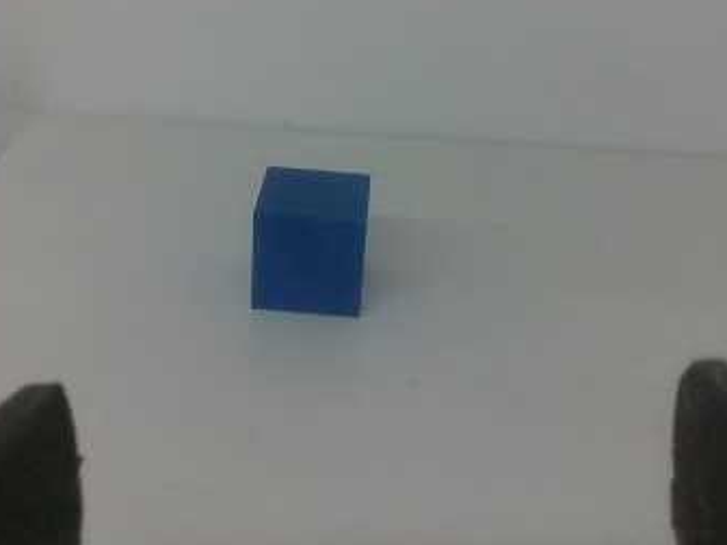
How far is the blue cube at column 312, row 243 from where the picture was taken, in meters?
Estimated at 0.44 m.
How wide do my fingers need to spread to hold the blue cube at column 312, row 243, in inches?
Best guess: 2 in.
